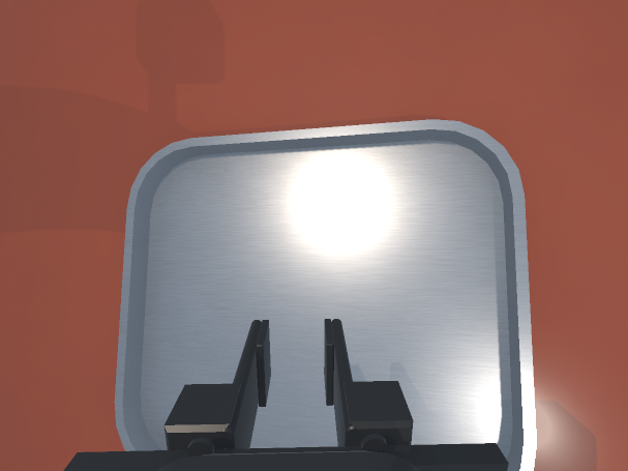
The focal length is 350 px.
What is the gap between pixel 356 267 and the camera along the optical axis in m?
0.238

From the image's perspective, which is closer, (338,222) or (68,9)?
(338,222)

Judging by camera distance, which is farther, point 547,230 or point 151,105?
point 151,105

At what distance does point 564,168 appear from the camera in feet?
0.721

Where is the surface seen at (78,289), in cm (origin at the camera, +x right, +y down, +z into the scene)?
(-19.3, 4.4, 28.8)

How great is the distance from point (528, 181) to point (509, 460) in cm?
16.9

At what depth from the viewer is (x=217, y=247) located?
26.2 centimetres

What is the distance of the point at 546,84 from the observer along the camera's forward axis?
0.228 metres

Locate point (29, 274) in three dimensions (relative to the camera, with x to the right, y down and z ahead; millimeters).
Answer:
(-242, 34, 300)

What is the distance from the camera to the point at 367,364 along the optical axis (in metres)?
0.230

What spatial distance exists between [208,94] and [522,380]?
0.960 ft

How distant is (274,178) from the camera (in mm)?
258

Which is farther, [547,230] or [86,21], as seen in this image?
[86,21]

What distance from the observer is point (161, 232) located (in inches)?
10.78

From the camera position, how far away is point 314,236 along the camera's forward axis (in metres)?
0.247

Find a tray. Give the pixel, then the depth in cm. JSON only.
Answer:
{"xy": [347, 253], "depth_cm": 24.1}

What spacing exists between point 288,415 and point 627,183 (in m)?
0.261

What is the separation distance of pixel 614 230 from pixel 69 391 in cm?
40.3
